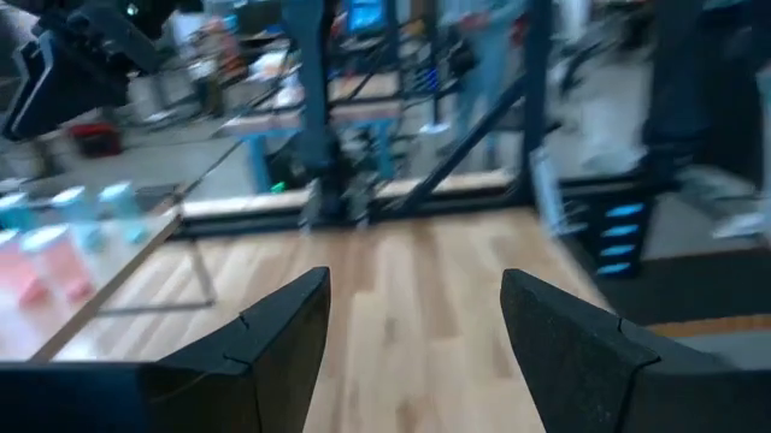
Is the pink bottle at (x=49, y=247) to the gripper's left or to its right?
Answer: left
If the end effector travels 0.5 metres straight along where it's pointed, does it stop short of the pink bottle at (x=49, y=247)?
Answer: nope
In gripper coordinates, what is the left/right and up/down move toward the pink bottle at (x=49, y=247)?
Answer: 0.335 metres left; 0.096 metres down
